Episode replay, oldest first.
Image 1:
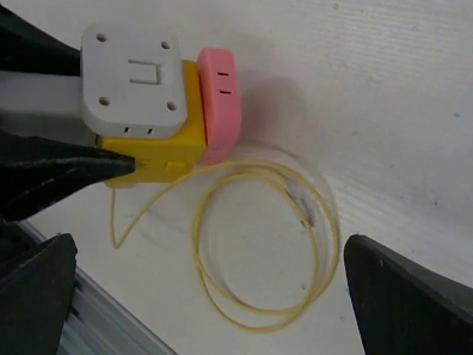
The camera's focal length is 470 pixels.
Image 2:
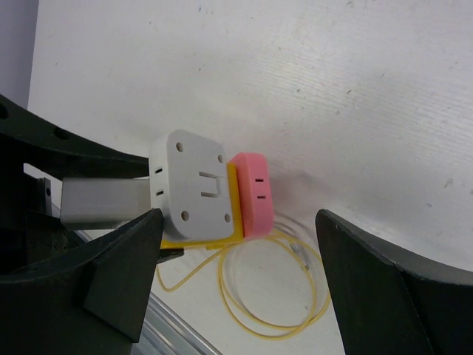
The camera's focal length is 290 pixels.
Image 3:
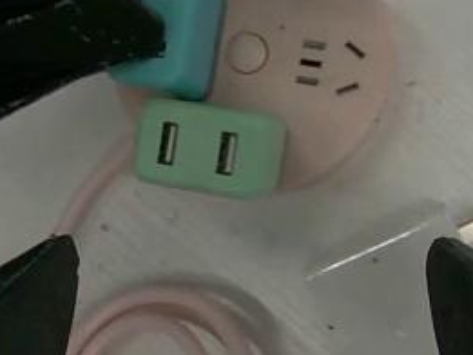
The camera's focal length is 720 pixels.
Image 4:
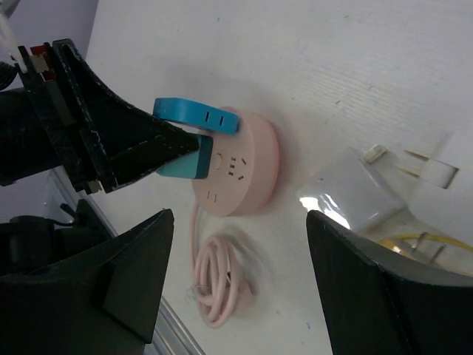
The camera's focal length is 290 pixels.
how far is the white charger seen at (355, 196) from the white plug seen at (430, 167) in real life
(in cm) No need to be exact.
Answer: About 5 centimetres apart.
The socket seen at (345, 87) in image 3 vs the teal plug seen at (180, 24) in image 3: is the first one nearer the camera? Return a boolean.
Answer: False
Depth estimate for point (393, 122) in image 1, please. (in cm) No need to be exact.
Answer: Estimated at 27 centimetres.
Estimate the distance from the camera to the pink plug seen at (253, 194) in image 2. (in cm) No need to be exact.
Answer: Approximately 20 centimetres.
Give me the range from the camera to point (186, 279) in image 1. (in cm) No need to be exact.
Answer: Somewhere near 38 centimetres.
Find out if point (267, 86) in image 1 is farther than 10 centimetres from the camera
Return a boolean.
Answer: True
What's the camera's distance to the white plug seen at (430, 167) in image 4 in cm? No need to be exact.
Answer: I'd estimate 19 centimetres.
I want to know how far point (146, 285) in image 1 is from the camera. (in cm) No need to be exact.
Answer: Point (146, 285) in image 1 sits about 41 centimetres away.
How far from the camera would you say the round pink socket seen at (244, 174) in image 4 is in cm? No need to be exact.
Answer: It's about 24 centimetres away.
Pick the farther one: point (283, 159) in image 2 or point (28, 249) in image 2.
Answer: Point (283, 159) in image 2, by depth.
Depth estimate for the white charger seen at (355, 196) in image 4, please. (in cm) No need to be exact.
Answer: That's 20 centimetres.
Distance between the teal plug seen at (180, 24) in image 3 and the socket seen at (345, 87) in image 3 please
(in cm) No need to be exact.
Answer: 7 centimetres or so.
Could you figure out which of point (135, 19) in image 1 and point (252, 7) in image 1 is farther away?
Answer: I'd go with point (135, 19) in image 1.
